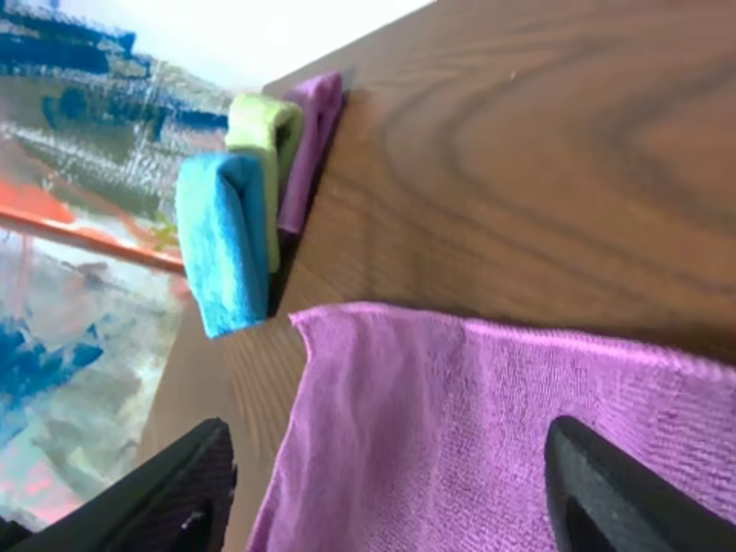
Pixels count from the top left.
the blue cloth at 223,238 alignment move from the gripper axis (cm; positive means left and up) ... [14, -8]
